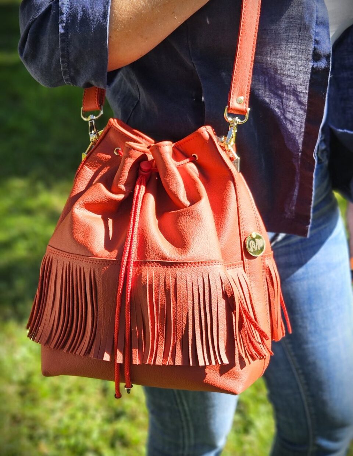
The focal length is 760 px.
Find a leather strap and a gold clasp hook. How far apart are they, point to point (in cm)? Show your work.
Leather strap: pixel (93, 99), depth ~ 92.4 cm
Gold clasp hook: pixel (232, 136), depth ~ 87.6 cm
Offset across the image ~ 17.5 cm
Depth offset = 92.4 - 87.6 = 4.8 cm
Distance = sqrt(offset across the image**2 + depth offset**2) = sqrt(17.5**2 + 4.8**2) = 18.1 cm
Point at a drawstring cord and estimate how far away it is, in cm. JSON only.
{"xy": [128, 272], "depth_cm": 83.5}
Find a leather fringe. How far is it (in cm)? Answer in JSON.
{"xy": [156, 312], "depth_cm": 83.9}
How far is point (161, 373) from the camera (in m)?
0.863
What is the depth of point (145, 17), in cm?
82.5
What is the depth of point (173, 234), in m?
0.856
